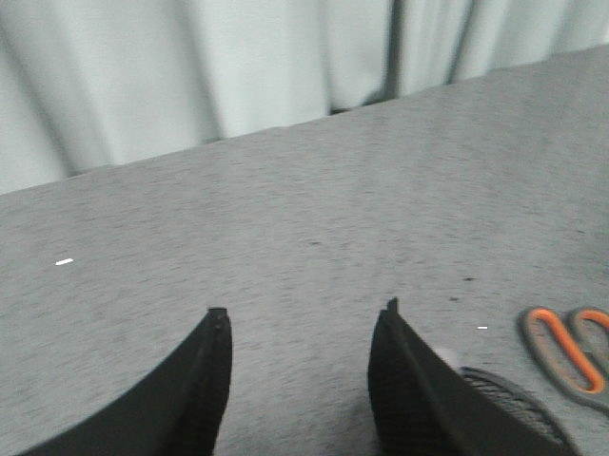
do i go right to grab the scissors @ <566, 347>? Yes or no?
Yes
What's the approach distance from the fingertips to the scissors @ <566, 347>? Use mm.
182 millimeters
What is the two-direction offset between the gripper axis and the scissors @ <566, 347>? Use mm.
Right: 189 millimeters; down: 139 millimeters
